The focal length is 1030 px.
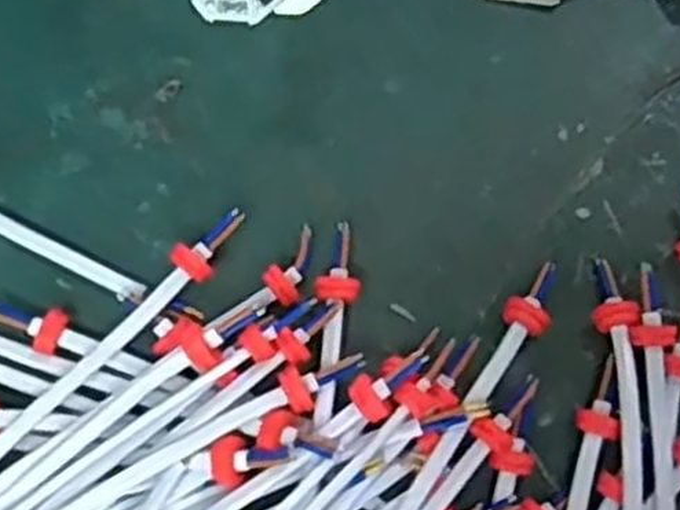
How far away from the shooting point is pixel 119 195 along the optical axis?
338mm

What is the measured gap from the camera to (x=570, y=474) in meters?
0.30

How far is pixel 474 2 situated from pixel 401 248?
89 mm

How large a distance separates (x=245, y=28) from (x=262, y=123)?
1.37 inches

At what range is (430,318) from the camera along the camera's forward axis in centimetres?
32.2

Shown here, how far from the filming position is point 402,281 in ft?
1.07

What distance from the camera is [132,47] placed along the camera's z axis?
1.148 feet

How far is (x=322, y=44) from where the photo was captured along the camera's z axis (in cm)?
34.5

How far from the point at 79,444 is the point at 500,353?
12.9cm

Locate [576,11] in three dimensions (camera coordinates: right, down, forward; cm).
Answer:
(8.1, -8.3, 34.1)

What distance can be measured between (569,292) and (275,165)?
10.3 centimetres

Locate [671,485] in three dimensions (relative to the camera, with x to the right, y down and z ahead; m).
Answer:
(0.096, 0.067, 0.295)

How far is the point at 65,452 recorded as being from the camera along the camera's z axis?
1.033 feet

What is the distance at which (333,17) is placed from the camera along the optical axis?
0.35 metres

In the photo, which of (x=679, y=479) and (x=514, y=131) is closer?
(x=679, y=479)

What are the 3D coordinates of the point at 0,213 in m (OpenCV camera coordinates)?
(-0.109, -0.014, 0.339)

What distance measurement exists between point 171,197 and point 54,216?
3.8 centimetres

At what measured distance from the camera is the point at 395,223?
0.33 meters

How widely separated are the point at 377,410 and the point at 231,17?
0.475 feet
